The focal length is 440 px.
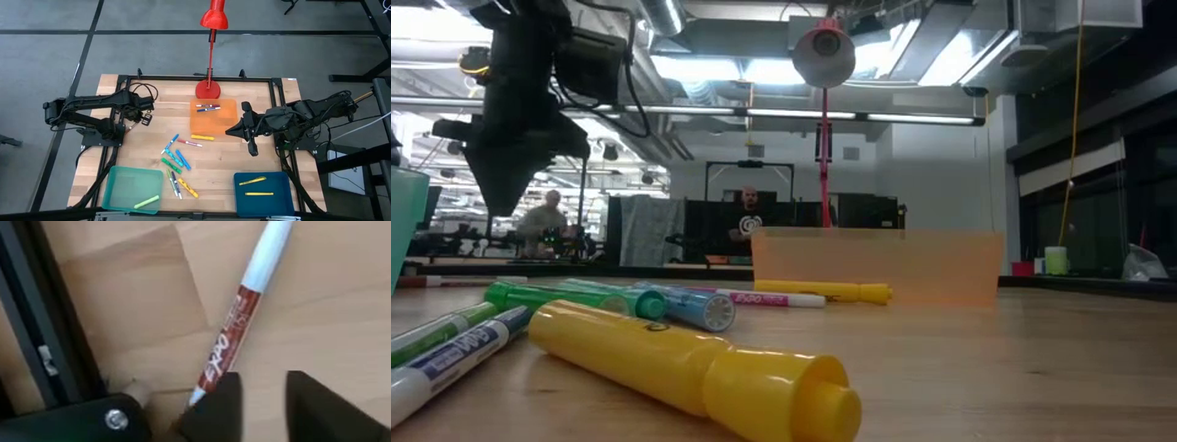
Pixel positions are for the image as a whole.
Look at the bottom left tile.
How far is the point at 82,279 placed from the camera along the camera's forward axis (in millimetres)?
193

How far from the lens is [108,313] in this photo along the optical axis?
0.196 m

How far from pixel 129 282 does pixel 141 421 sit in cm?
5.9

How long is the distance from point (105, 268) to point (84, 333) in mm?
32

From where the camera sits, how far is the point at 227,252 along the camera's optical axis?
17.5 cm

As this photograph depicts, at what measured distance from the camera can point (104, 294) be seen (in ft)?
0.635

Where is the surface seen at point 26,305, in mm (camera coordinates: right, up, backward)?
(-72, 11, -187)

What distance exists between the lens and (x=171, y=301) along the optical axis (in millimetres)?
187

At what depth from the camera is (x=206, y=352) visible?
19.1cm

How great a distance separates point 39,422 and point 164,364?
0.059 m

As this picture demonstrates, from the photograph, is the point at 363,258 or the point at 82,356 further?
the point at 82,356

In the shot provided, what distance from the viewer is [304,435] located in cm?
8.8

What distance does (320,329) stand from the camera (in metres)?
0.177

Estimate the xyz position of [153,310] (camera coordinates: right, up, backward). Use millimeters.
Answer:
(-18, 9, -191)

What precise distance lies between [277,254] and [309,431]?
97mm

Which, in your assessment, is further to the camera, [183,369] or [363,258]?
[183,369]

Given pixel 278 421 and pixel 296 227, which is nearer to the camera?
pixel 296 227

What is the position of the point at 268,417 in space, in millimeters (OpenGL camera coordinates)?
(32, -38, -194)

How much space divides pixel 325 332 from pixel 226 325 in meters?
0.041

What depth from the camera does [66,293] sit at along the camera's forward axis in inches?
7.65
